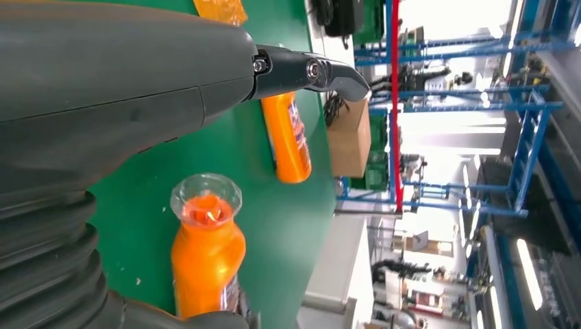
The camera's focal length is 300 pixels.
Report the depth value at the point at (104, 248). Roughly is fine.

Approx. 34 cm.

